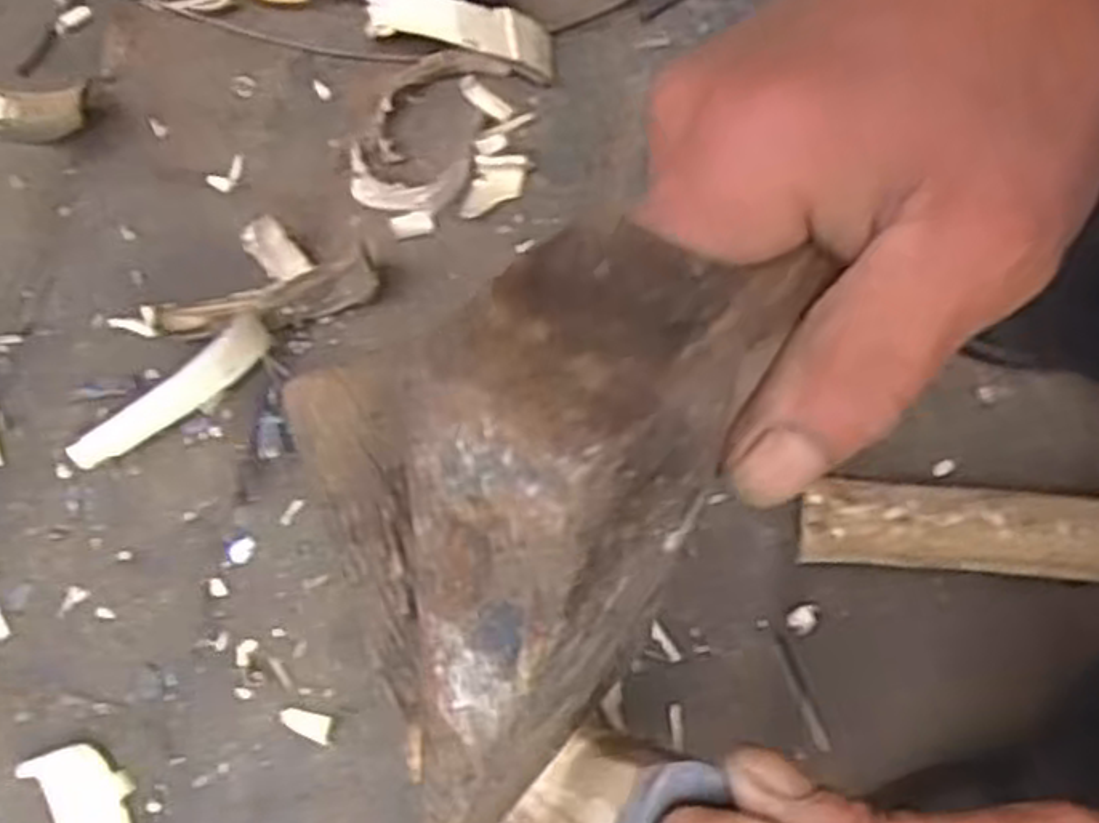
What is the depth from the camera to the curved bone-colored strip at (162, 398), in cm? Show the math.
Opposite edges: (80, 470), (266, 326)
True span parallel to the image plane ≈ 10.6 cm
Apparent span = √((266 - 80)² + (470 - 326)²) = 235 px
Focal length ≈ 1170 px
Depth = focal length · true span / apparent span = 1170 · 10.6 / 235 = 52.8 cm
